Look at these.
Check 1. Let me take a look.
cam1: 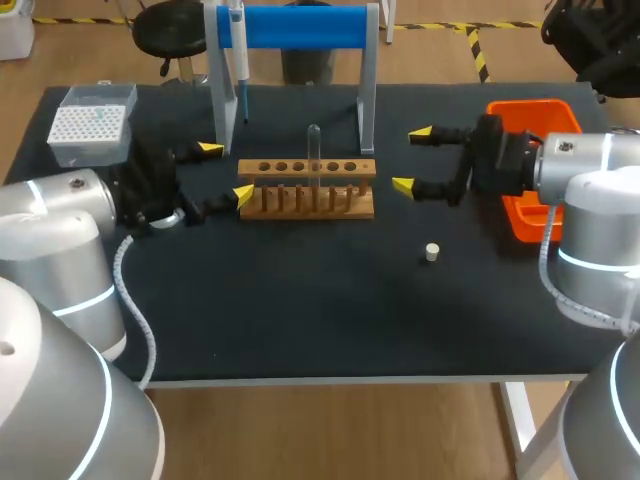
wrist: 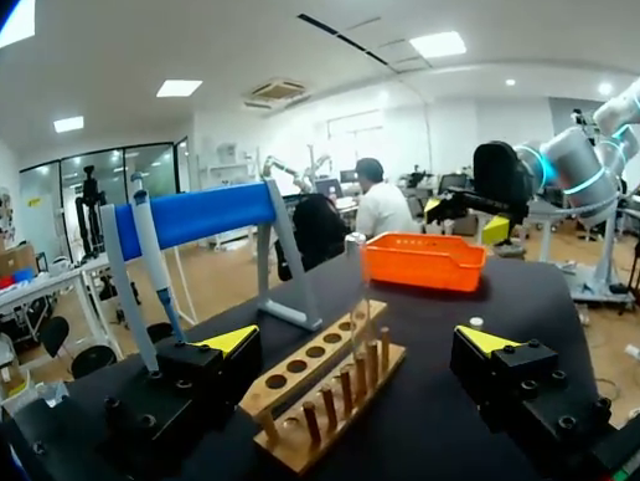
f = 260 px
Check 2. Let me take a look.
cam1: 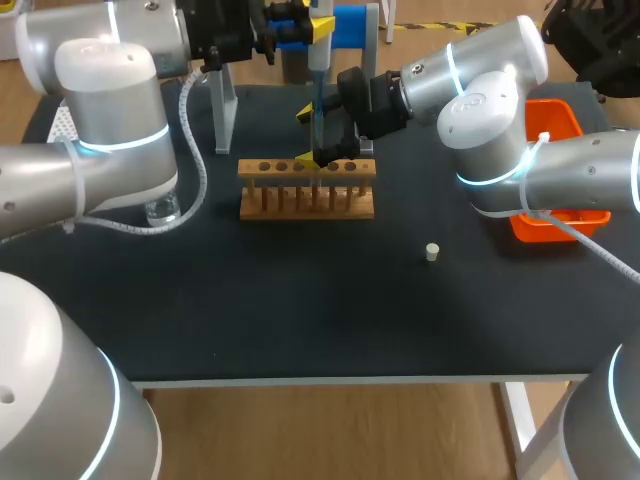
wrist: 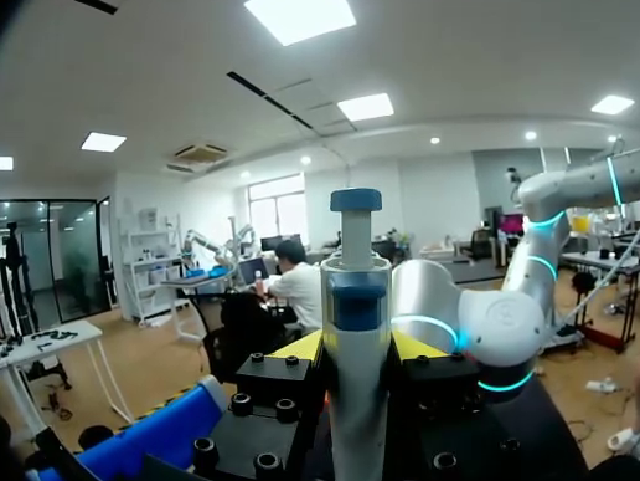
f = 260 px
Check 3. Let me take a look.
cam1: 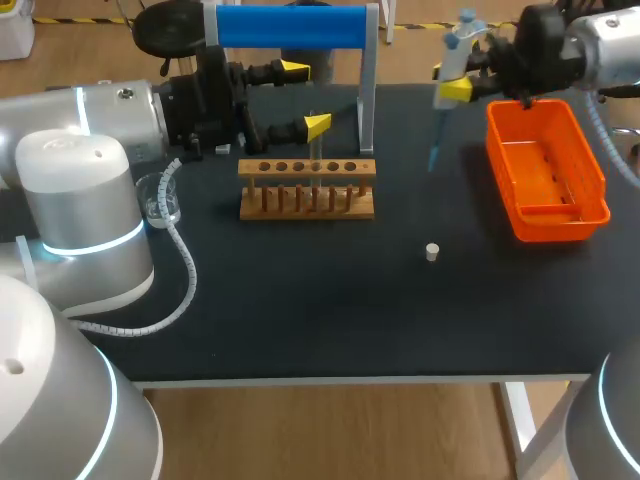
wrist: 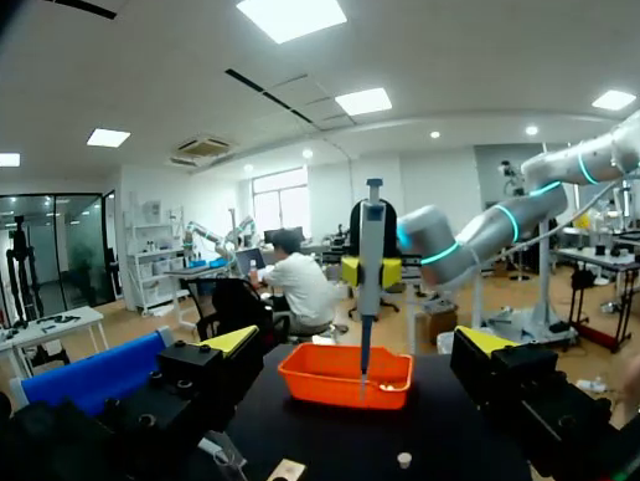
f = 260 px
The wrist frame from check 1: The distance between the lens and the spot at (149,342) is 256 mm.
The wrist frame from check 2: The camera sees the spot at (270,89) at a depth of 2343 mm.
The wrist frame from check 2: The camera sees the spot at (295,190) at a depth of 5830 mm.
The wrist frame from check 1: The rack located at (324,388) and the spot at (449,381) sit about 178 mm from each other.
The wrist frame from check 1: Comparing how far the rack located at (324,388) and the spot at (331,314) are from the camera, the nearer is the rack located at (324,388).
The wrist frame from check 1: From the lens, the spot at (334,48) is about 2556 mm away.
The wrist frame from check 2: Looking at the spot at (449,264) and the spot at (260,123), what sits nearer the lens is the spot at (449,264).
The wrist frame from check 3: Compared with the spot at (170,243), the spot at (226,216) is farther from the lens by 1518 mm.
